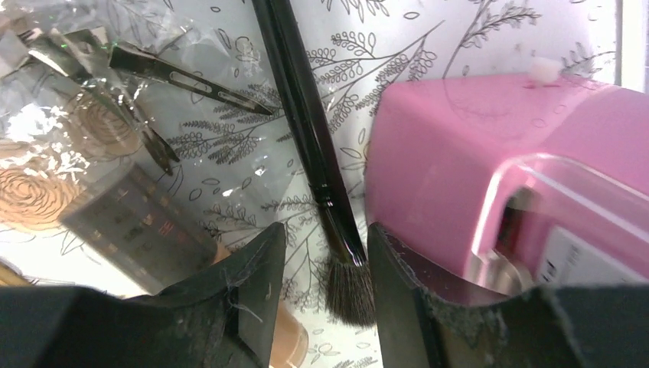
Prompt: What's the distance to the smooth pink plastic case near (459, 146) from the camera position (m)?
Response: Roughly 0.093 m.

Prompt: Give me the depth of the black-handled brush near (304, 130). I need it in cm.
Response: I'd say 12.9 cm.

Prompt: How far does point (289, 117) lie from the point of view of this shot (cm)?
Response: Point (289, 117) sits about 12.7 cm away.

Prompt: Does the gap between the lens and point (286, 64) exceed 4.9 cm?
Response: yes

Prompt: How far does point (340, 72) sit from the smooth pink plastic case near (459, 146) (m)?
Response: Estimated: 0.058 m.

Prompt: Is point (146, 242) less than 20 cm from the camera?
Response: yes

